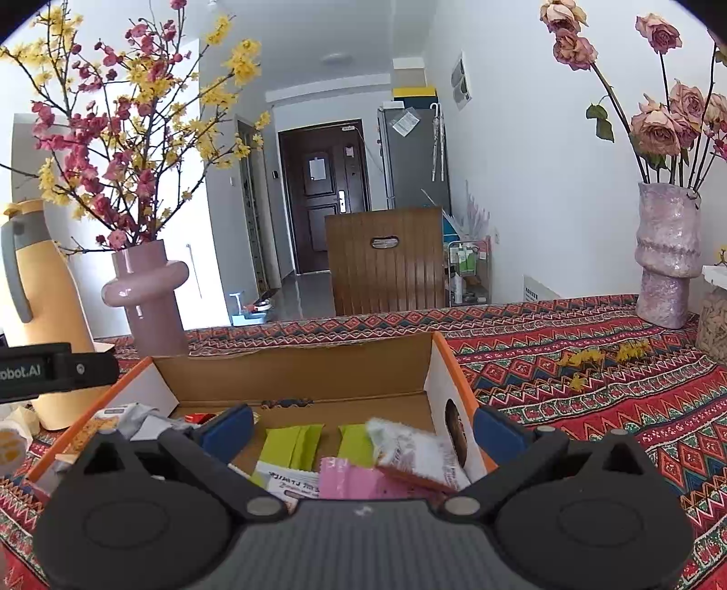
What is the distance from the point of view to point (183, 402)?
14.07 inches

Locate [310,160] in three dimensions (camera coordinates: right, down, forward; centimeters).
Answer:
(-75.2, -230.8, 422.1)

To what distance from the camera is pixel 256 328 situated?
1.995 ft

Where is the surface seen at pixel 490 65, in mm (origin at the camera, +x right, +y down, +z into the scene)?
(626, -1303, 1209)

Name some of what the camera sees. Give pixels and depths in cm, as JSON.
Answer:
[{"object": "desk cloth", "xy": [591, 408], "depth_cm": 27.5}, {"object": "pink packet", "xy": [350, 481], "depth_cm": 17.7}]

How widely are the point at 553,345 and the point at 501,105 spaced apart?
56.38 inches

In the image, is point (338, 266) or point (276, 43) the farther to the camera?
point (276, 43)

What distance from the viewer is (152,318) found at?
427 mm

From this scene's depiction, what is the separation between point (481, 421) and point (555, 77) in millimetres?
1225

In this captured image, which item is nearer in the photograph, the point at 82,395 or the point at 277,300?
the point at 82,395

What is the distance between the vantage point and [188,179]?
230.6cm

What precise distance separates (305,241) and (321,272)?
50.4cm

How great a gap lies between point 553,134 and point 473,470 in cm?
120.3

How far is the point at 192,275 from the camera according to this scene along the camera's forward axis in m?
2.614

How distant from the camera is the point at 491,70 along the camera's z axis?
4.024 ft

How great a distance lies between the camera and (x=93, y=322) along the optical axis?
9.287ft

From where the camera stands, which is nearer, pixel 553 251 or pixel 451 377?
pixel 451 377

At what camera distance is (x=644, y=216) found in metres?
0.397
